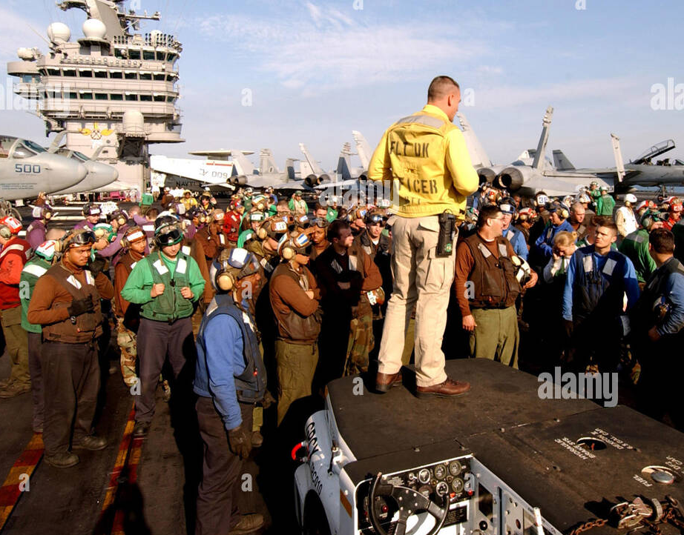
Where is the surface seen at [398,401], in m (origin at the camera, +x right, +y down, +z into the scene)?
(0.40, 0.92, 3.38)

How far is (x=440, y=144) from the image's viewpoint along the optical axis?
3.10 metres

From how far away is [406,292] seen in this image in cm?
352

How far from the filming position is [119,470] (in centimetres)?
520

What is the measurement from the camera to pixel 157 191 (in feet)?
125

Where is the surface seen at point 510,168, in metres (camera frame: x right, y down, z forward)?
(8.44, -4.98, 23.23)

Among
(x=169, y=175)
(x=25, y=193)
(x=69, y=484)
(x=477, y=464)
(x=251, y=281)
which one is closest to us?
(x=477, y=464)

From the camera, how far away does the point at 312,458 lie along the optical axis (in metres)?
3.45

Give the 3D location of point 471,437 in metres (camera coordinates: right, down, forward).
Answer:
(0.74, 0.96, 2.76)

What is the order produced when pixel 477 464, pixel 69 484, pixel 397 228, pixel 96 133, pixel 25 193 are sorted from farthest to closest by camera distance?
pixel 96 133 > pixel 25 193 > pixel 69 484 > pixel 397 228 > pixel 477 464

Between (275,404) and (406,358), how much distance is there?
1.84 metres

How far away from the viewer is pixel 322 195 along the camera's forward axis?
16879 mm

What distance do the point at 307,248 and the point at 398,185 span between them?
3577mm

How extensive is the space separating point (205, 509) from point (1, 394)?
4.95 m

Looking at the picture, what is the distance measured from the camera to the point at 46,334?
5.31 meters

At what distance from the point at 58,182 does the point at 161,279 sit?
16497 mm

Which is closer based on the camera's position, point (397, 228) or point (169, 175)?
point (397, 228)

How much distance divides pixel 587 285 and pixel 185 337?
4.88 m

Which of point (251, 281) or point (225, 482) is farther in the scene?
point (251, 281)

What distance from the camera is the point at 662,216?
1090 cm

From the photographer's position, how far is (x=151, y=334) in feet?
18.6

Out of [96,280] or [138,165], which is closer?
[96,280]

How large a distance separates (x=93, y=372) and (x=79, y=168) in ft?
54.9
